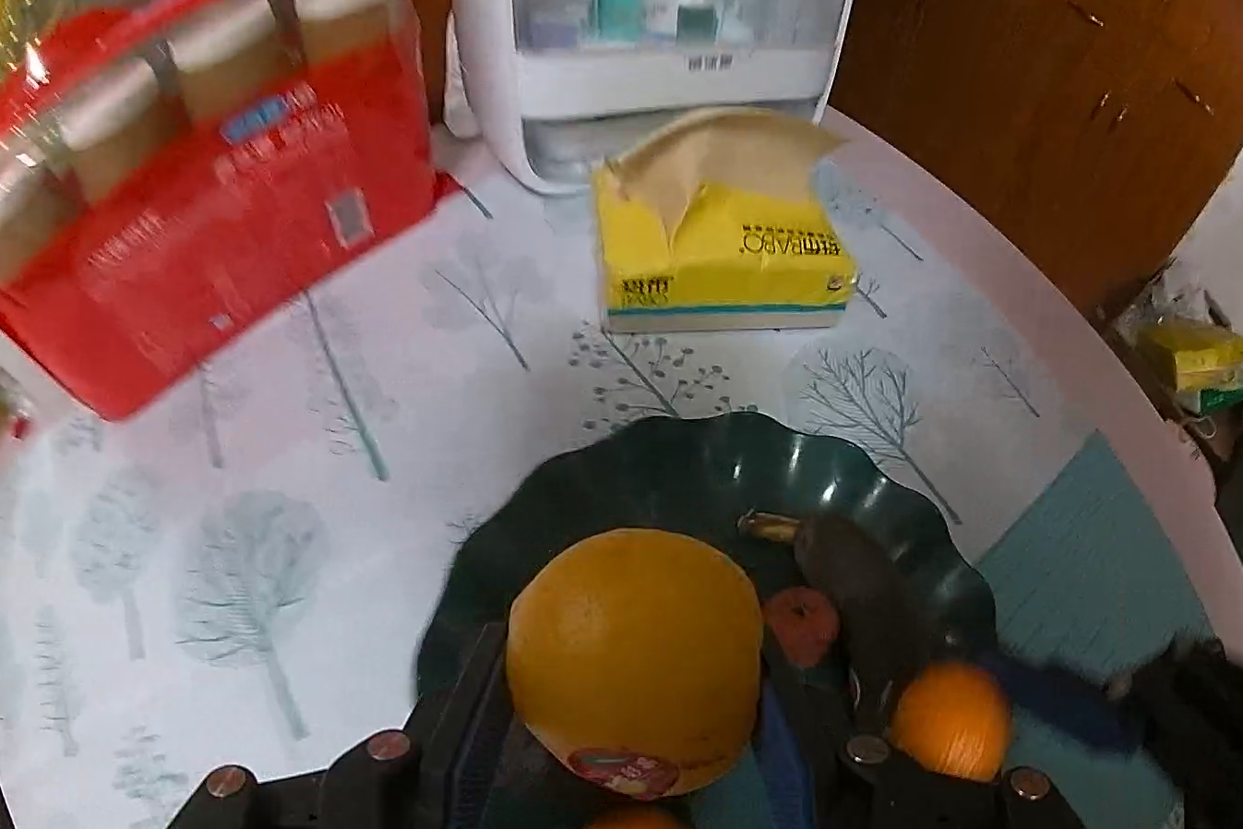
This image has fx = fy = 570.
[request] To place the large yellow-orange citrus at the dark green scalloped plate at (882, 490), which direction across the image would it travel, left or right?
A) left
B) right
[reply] B
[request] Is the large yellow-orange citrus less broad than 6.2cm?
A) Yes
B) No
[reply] A
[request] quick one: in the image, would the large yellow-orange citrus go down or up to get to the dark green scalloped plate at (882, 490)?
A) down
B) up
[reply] B
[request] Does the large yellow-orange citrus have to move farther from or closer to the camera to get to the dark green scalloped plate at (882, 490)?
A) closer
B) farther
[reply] B
